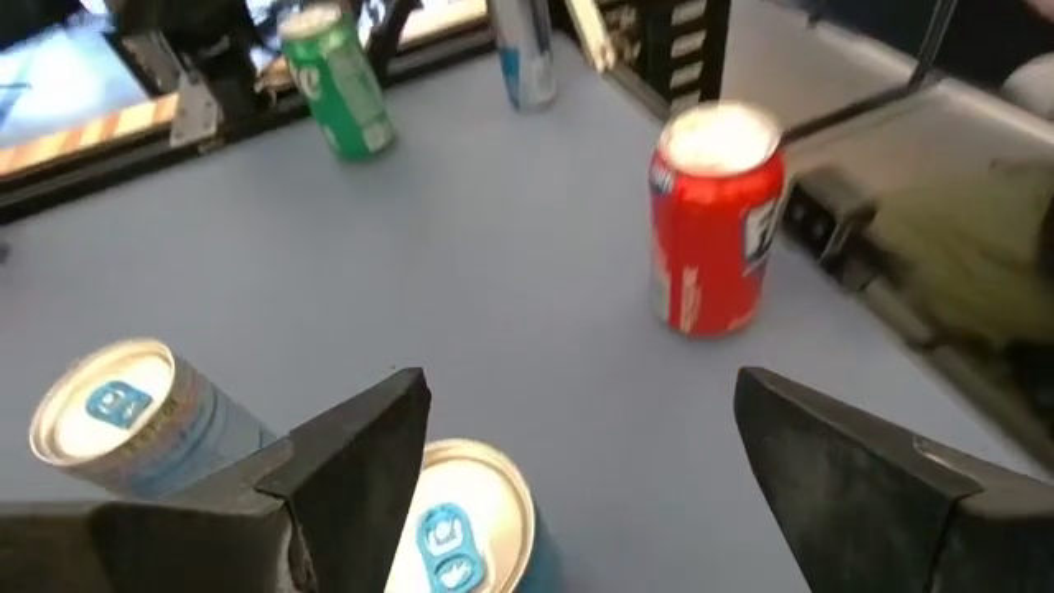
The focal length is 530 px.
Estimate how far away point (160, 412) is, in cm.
19.3
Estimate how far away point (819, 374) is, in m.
0.311
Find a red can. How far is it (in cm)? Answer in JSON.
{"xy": [715, 173], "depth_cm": 24.1}
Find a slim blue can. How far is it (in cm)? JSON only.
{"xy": [478, 549], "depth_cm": 14.4}
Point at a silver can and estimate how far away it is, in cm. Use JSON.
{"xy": [137, 427], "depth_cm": 18.9}
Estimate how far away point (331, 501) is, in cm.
6.8
